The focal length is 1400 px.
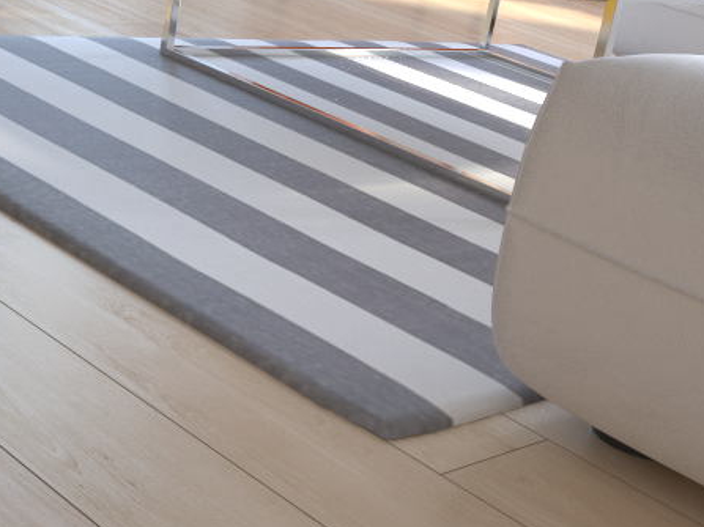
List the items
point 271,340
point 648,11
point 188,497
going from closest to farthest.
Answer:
point 188,497
point 271,340
point 648,11

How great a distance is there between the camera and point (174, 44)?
3.09m

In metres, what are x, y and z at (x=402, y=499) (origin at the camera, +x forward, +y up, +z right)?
(1.34, -0.22, 0.05)

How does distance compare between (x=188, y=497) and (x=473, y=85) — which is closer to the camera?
(x=188, y=497)

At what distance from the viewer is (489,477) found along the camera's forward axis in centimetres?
141

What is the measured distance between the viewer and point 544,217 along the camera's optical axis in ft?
4.77

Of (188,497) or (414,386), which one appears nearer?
(188,497)

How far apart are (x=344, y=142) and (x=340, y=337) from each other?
95cm

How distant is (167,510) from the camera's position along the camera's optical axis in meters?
1.24

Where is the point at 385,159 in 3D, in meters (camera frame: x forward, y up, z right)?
(2.49, 0.19, 0.06)

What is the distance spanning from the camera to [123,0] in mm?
3551

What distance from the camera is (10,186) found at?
195cm

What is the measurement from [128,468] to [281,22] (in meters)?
2.54

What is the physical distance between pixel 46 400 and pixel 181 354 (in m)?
0.20

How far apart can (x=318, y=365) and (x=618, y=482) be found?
1.15 ft

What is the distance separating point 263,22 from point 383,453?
2386mm

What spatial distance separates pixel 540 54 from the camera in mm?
3966

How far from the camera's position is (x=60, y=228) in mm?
1835

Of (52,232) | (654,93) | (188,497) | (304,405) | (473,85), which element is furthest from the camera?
(473,85)

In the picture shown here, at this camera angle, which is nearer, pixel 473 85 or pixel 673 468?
pixel 673 468

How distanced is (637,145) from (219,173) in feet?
3.19

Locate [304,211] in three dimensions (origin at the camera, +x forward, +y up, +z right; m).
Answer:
(2.10, 0.08, -0.07)

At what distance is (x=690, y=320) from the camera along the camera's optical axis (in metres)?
1.34
